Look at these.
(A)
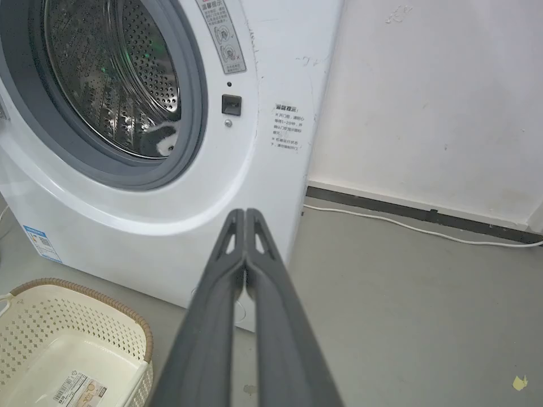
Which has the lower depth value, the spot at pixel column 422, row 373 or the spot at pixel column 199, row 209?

The spot at pixel column 199, row 209

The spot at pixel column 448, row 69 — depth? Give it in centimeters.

Roughly 67.7 centimetres

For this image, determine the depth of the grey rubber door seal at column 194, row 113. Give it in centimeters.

Roughly 32.0 centimetres

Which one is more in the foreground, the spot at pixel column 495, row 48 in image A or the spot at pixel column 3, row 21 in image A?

The spot at pixel column 3, row 21 in image A

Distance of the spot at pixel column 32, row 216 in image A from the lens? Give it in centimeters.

Roughly 53.0 centimetres

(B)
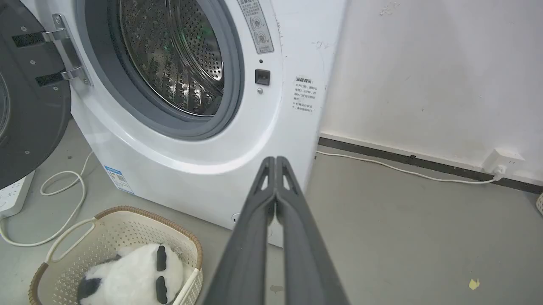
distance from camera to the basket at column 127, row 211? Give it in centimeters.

Roughly 49.7 centimetres

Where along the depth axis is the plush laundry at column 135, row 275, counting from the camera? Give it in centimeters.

Roughly 40.7 centimetres

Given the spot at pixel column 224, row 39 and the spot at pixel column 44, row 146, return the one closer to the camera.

The spot at pixel column 224, row 39

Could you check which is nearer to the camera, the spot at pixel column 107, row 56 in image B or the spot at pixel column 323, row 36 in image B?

The spot at pixel column 323, row 36 in image B

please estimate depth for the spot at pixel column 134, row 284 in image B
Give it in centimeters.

Roughly 39.6 centimetres

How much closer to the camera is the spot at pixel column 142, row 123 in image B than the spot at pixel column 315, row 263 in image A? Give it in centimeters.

29.2 centimetres

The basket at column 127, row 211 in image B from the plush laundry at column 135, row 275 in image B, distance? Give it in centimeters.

Roughly 15.8 centimetres

